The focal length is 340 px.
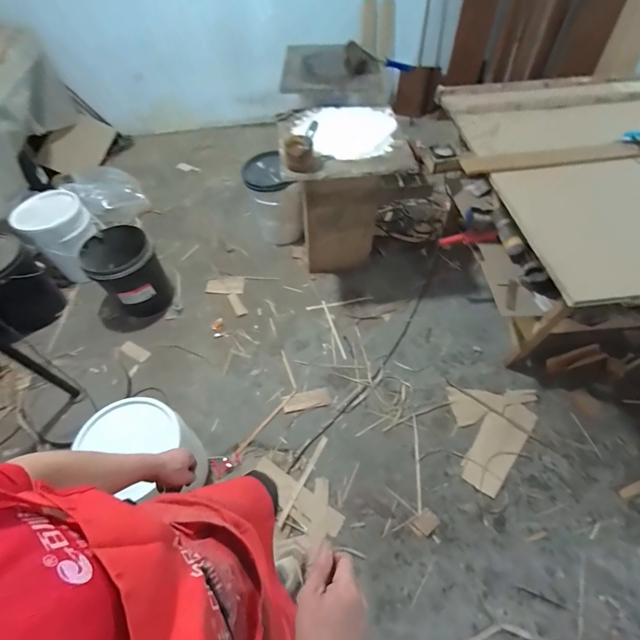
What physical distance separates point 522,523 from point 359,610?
1230 mm

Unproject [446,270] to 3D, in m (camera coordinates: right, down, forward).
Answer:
(0.782, -0.304, 2.132)

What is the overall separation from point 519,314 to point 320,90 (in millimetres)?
1452

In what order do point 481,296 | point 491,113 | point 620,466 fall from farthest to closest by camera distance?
point 481,296
point 491,113
point 620,466

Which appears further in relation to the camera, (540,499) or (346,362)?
(346,362)

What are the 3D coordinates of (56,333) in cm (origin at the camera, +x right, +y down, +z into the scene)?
(-153.2, 8.1, 200.4)

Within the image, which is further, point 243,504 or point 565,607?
point 565,607

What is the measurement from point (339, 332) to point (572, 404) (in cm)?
113.2

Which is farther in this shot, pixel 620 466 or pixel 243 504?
pixel 620 466

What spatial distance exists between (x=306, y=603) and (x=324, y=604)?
0.022 m

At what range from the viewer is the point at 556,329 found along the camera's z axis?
56.64 inches

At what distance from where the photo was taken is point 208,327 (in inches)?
73.95

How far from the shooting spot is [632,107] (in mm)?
1599

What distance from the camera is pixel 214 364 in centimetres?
182.2

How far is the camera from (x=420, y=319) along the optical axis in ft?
6.179

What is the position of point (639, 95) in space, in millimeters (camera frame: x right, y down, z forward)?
(1510, -1062, 1628)

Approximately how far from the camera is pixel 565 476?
1.409m

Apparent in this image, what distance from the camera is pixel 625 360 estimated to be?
67.58 inches

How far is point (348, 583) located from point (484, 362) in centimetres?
149.2

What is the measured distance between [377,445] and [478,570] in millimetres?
542

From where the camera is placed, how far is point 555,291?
1.353 metres

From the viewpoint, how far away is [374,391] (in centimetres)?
164.1

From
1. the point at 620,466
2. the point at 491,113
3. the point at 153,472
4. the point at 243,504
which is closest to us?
the point at 153,472
